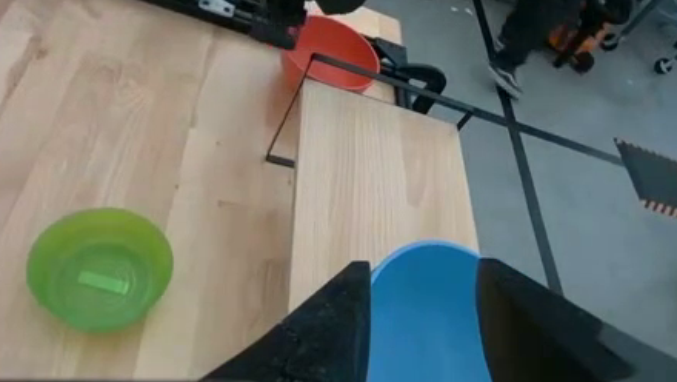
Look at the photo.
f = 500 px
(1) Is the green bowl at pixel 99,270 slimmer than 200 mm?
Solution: Yep.
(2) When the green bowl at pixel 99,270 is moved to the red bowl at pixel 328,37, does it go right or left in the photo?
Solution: Right.
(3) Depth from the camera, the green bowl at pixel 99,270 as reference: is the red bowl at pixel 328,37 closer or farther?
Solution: Farther.
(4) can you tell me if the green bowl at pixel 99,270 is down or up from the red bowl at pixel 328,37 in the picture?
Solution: Down.
